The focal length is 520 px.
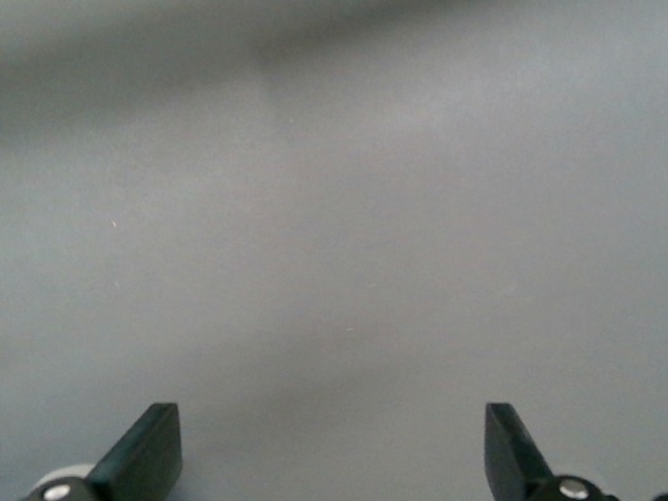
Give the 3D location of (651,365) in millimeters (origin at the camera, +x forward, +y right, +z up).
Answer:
(587, 367, -134)

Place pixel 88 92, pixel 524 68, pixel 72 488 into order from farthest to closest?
pixel 88 92 → pixel 524 68 → pixel 72 488

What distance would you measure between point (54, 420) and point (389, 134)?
0.526m

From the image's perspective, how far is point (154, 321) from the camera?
61.7 cm

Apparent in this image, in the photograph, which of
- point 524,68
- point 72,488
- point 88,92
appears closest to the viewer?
point 72,488

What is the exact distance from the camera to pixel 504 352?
0.596 metres

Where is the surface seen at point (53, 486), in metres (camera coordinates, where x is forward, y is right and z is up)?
(0.110, -0.058, -0.049)

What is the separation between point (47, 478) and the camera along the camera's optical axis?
657mm

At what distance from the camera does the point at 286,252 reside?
0.595 metres

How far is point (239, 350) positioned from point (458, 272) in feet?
0.884

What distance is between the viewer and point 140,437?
0.435 feet

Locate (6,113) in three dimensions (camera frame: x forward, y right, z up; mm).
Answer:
(591, -367, 153)

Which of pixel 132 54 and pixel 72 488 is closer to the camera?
pixel 72 488

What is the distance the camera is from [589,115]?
1.798 ft

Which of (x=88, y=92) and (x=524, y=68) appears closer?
(x=524, y=68)

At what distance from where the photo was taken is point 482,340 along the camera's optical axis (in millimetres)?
595

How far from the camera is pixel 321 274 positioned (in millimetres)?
596

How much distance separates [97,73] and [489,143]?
43.7 cm

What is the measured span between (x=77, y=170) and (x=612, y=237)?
1.987 feet

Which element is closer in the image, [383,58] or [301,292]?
[383,58]

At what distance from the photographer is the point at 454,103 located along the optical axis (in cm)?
55.6

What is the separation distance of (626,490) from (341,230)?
1.521 feet

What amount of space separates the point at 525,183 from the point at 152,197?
41.7cm
